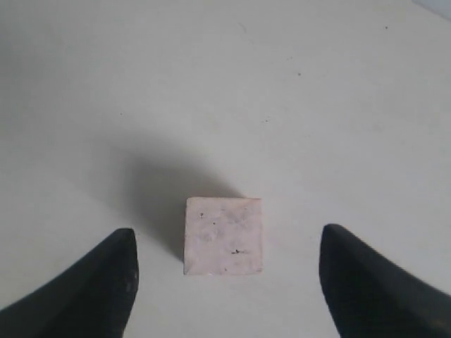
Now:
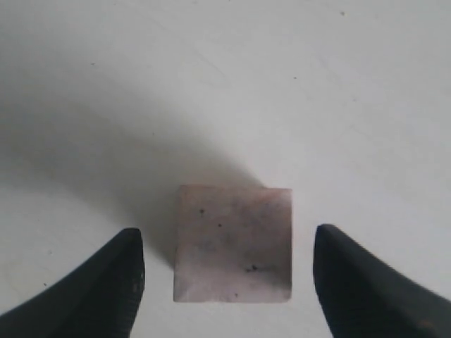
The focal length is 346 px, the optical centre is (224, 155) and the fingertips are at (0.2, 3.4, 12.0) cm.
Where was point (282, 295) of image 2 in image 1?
[256, 269]
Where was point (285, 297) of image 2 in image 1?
[258, 271]
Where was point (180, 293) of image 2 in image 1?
[187, 269]
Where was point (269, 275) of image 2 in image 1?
[247, 256]
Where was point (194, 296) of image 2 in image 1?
[197, 270]
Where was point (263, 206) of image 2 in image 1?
[243, 210]
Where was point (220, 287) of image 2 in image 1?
[214, 265]
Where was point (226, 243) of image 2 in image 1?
[218, 235]
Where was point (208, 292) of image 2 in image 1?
[206, 268]
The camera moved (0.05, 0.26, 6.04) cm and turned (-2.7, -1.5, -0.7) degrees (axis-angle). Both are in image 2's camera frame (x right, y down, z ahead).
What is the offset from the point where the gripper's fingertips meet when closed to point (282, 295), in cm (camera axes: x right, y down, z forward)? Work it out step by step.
Match in image 1: (256, 269)
Lens distortion: small
With the camera's turn undone = (256, 269) rotated by (2.7, 1.5, 0.7) degrees = (263, 252)
Disparity in y = 252 − 295 = -43 px
Pixels from centre = 252 − 155 = 97 px
Depth = (focal length × move down − pixels from centre × move ahead) / disparity = (346 × 0.26 − 97 × 6.04) / (-43) = (89.96 − 585.88) / (-43) = -495.92 / (-43) = 11.5 cm
Right of the camera = (x − centre x) × depth / focal length = (282 − 224) × 11.5 / 346 = 1.9 cm
Down from the camera = (y − centre y) × depth / focal length = (295 − 155) × 11.5 / 346 = 4.7 cm
From the fingertips = (right, down, depth) − fingertips = (1.9, 4.7, 11.5) − (0.2, 3.4, 12.0) = (1.7, 1.3, -0.5) cm
Would closing now pinch that exact spot? yes
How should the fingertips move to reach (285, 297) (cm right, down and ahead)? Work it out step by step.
Match in image 1: (258, 271)
Lens distortion: small
With the camera's turn undone = (258, 271) rotated by (2.7, 1.5, 0.7) degrees = (265, 254)
Disparity in y = 254 − 297 = -43 px
Pixels from centre = 254 − 155 = 99 px
Depth = (focal length × move down − pixels from centre × move ahead) / disparity = (346 × 0.26 − 99 × 6.04) / (-43) = (89.96 − 597.96) / (-43) = -508 / (-43) = 11.8 cm
Right of the camera = (x − centre x) × depth / focal length = (285 − 224) × 11.8 / 346 = 2.1 cm
Down from the camera = (y − centre y) × depth / focal length = (297 − 155) × 11.8 / 346 = 4.8 cm
From the fingertips = (right, down, depth) − fingertips = (2.1, 4.8, 11.8) − (0.2, 3.4, 12.0) = (1.9, 1.4, -0.2) cm
Would closing now pinch that exact spot? maybe
